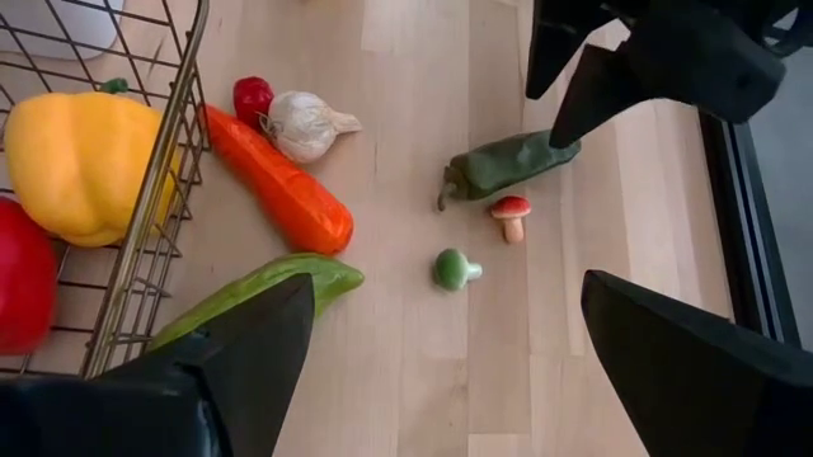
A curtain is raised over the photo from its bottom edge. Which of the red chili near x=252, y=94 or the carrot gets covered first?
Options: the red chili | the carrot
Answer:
the carrot
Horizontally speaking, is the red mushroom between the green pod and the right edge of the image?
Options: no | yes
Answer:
yes
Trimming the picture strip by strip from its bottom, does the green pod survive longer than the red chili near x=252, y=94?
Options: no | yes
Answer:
no
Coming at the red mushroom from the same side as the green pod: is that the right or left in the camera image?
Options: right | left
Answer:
left
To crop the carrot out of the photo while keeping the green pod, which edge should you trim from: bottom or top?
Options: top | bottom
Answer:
top
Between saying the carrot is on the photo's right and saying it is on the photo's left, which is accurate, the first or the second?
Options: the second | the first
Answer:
the second
